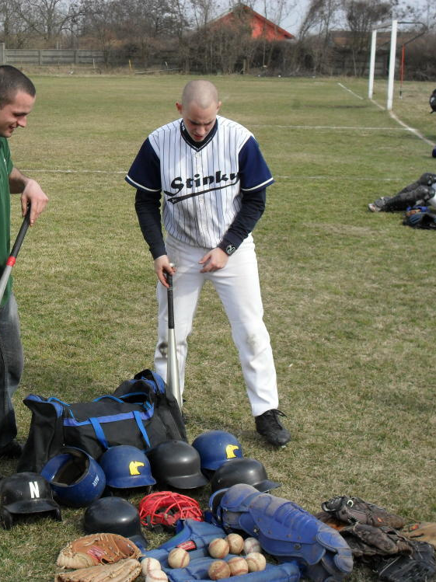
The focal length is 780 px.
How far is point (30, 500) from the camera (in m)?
4.047
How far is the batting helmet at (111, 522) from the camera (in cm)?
390.4
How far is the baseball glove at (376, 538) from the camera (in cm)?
373.4
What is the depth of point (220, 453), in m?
4.500
